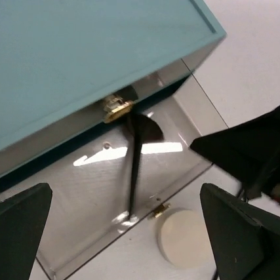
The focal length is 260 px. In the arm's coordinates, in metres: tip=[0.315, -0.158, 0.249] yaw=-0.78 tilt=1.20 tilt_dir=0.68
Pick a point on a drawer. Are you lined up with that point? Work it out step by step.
Drawer: at (91, 190)
Spot straight below the gripper: (91, 218)
Error right in the picture: about -0.002 m
Error up in the picture: about 0.042 m
Picture right, in the arm's axes = (cos(yaw), sin(yaw)) = (cos(-0.78), sin(-0.78)) = (0.711, -0.703)
Picture up, in the arm's axes = (-sin(yaw), cos(yaw)) = (0.703, 0.711)
Move = error right * picture right + error up * picture up = -0.002 * (0.711, -0.703) + 0.042 * (0.703, 0.711) = (0.028, 0.031) m
New position = tip + move = (0.315, -0.158) + (0.028, 0.031) = (0.343, -0.127) m
Distance to move = sqrt(0.028^2 + 0.031^2) = 0.042 m
Lined up (within 0.02 m)? 0.042 >= 0.02, so no
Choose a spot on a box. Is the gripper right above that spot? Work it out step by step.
Box: at (58, 59)
Spot straight below the gripper: (91, 218)
Error right in the picture: about -0.054 m
Error up in the picture: about 0.138 m
Picture right, in the arm's axes = (cos(yaw), sin(yaw)) = (cos(-0.78), sin(-0.78)) = (0.711, -0.703)
Picture up, in the arm's axes = (-sin(yaw), cos(yaw)) = (0.703, 0.711)
Move = error right * picture right + error up * picture up = -0.054 * (0.711, -0.703) + 0.138 * (0.703, 0.711) = (0.059, 0.136) m
New position = tip + move = (0.315, -0.158) + (0.059, 0.136) = (0.374, -0.022) m
Distance to move = sqrt(0.059^2 + 0.136^2) = 0.148 m
Lined up (within 0.02 m)? 0.148 >= 0.02, so no
